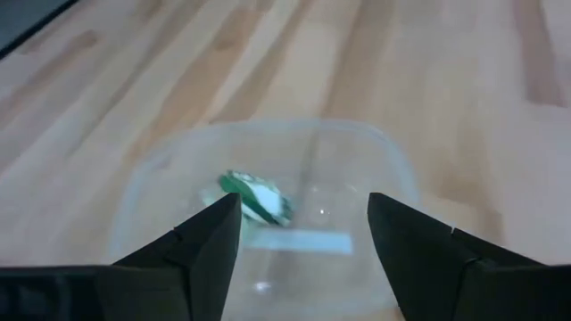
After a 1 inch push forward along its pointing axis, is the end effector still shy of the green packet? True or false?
True
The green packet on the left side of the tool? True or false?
True
